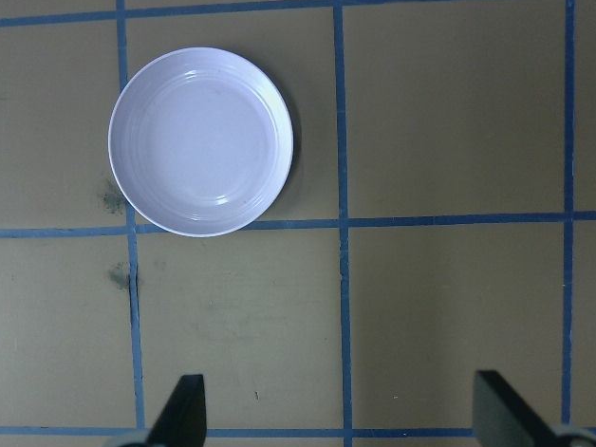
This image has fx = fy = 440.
pixel (94, 246) depth (from camera) - 506 millimeters
estimated 3D distance, pixel (52, 338) to pixel (515, 156) - 562 millimeters
the plate @ (200, 139) camera distance - 487 millimeters
estimated depth of pixel (285, 252) - 490 millimeters
distance between the plate @ (200, 139) and pixel (169, 18) - 138 millimeters
